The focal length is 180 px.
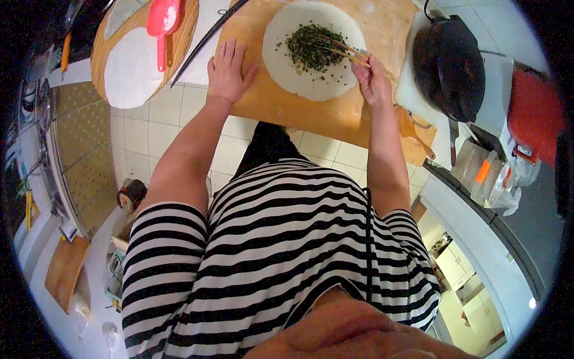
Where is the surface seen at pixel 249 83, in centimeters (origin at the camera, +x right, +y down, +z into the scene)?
(-9.0, -21.2, 38.6)

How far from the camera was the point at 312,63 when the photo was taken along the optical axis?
0.38 m

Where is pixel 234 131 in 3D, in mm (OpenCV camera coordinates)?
(-343, -280, 1130)

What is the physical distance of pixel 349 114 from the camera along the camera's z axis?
0.46m

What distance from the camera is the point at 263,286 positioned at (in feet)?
0.44

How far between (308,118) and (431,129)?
447 mm

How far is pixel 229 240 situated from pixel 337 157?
1.34 meters

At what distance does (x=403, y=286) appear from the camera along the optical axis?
0.15 meters

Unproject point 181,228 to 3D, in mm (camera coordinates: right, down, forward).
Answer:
(-113, 56, 165)

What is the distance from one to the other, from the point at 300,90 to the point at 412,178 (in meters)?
1.66

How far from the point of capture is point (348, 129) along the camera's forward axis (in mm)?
479

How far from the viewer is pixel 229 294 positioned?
12.2 centimetres

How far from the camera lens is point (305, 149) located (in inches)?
51.07

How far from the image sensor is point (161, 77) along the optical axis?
0.35m

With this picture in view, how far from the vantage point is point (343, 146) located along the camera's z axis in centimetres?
136.5
